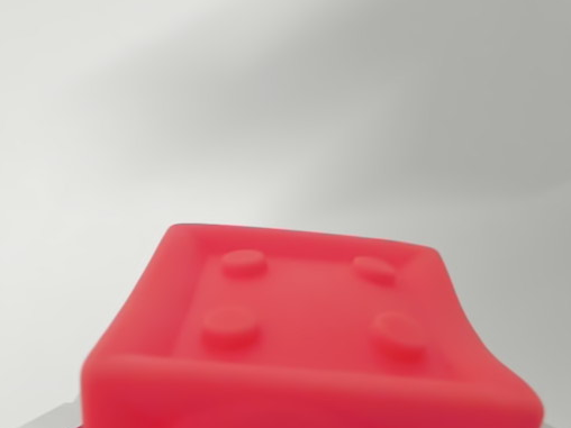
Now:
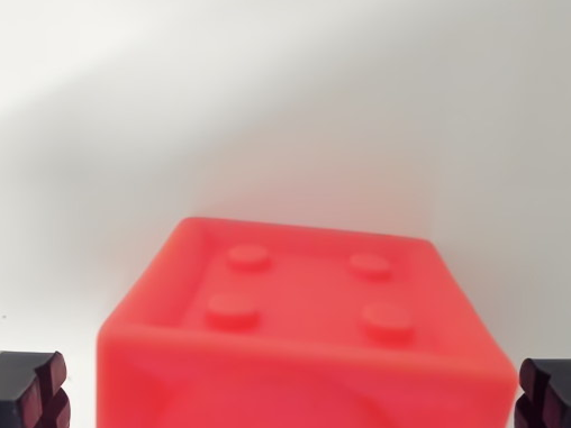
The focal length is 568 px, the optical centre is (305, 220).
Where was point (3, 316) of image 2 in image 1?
[132, 198]
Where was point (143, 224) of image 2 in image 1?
[213, 143]
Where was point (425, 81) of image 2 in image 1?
[370, 62]
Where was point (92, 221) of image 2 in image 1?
[185, 142]
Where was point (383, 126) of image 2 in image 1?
[348, 87]
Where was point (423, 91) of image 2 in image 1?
[369, 68]
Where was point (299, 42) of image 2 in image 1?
[301, 41]
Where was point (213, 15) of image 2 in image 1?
[255, 26]
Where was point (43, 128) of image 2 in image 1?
[161, 88]
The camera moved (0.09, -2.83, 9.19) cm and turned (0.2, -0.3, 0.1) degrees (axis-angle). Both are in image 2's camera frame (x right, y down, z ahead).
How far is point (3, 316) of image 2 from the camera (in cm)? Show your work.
Same point in image 1: (132, 198)
Lens distortion: small
Without the rotation = (132, 198) rotated by (-0.2, 0.3, -0.1) degrees = (135, 200)
Parallax in x = 135 - 3 = 132 px
Pixels from centre = 135 - 305 = -170 px
Depth = (focal length * move right - pixels from centre * move ahead) / parallax = (568 * 0.09 - (-170) * 9.19) / 132 = (51.12 - (-1562.3)) / 132 = 1613.42 / 132 = 12.2 cm
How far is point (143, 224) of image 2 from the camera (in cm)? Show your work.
Same point in image 1: (213, 143)
Lens distortion: small
Without the rotation = (213, 143) rotated by (-0.2, 0.3, -0.1) degrees = (216, 145)
Parallax in y = 145 - 224 = -79 px
Pixels from centre = 145 - 220 = -75 px
Depth = (focal length * move down - pixels from centre * move ahead) / parallax = (568 * (-2.83) - (-75) * 9.19) / (-79) = (-1607.44 - (-689.25)) / (-79) = -918.19 / (-79) = 11.6 cm
